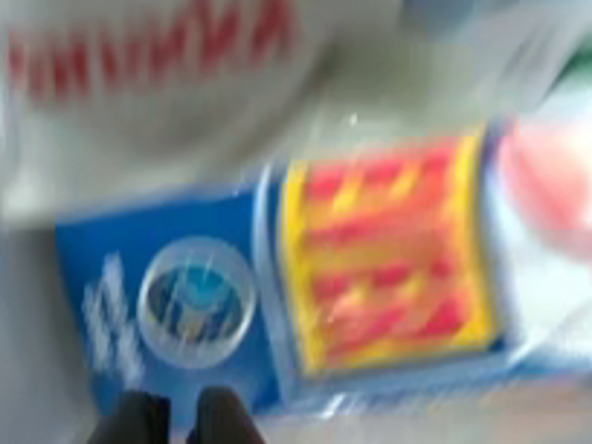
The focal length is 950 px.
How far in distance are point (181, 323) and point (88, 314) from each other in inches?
0.71

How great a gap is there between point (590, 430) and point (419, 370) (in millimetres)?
51

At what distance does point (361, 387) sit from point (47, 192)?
0.222 feet

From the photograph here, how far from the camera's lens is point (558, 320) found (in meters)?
0.177

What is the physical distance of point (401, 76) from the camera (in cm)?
16.3

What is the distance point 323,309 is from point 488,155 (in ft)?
0.131

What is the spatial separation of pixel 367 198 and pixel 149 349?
0.163ft

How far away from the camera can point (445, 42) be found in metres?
0.161

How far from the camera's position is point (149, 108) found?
165mm

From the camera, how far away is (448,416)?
21.0 cm

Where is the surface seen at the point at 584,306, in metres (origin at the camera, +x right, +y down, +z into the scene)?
(0.049, 0.014, 0.176)

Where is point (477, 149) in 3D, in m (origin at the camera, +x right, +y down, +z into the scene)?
(0.030, -0.013, 0.167)

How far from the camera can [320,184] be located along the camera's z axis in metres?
0.168

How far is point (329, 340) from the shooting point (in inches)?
6.99

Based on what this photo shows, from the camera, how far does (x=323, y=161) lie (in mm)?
167

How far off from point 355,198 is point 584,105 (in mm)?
41

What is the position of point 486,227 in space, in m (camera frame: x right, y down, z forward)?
(0.032, 0.000, 0.171)

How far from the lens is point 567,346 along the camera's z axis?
179mm
